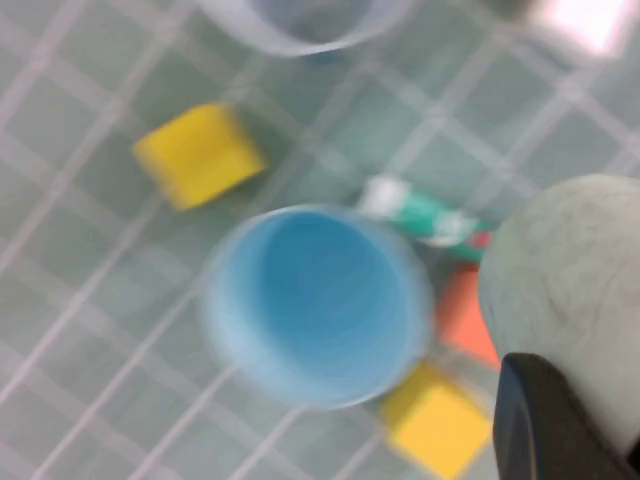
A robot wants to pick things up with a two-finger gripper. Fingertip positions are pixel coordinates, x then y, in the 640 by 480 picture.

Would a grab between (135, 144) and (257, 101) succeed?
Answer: Yes

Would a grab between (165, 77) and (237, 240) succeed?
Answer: No

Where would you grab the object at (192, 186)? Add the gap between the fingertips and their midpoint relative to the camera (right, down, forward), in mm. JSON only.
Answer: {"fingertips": [[159, 188], [266, 122]], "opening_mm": 60, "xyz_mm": [-52, -43, 288]}

